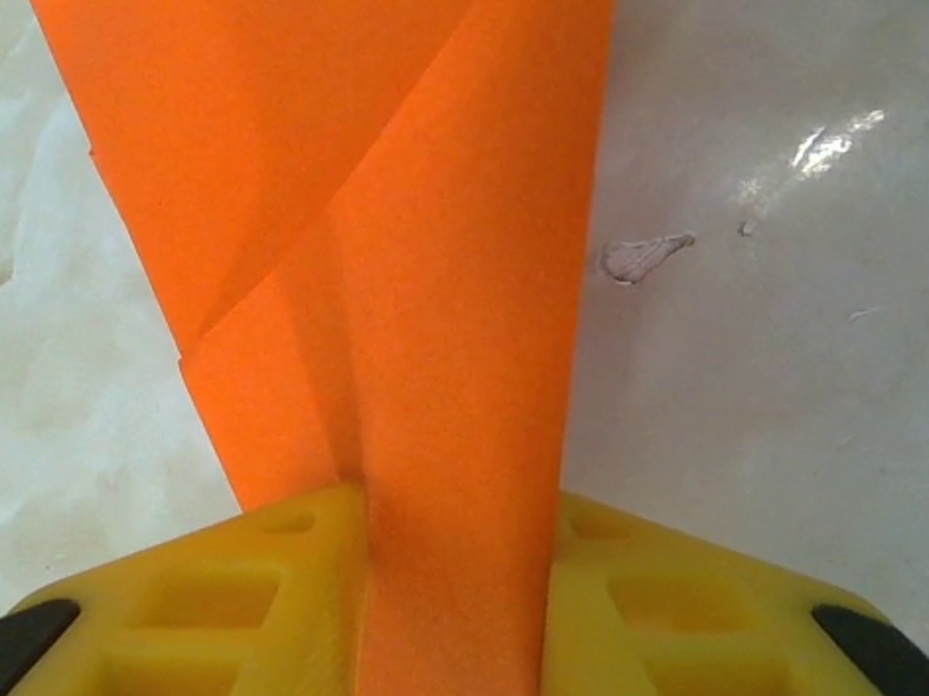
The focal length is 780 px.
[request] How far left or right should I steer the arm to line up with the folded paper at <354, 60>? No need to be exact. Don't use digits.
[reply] Left thirteen millimetres.
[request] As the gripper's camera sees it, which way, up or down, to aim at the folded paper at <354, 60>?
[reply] Up.
